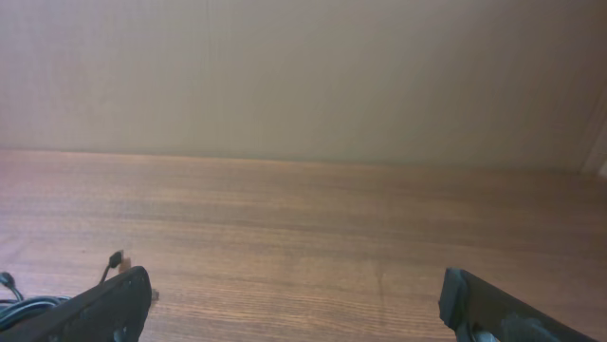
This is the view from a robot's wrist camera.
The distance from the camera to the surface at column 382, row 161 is sixty-three centimetres.
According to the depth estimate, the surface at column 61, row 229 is forty-two centimetres from the camera.
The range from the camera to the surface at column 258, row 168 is sixty centimetres.
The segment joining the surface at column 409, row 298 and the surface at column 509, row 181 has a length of thirty-eight centimetres.
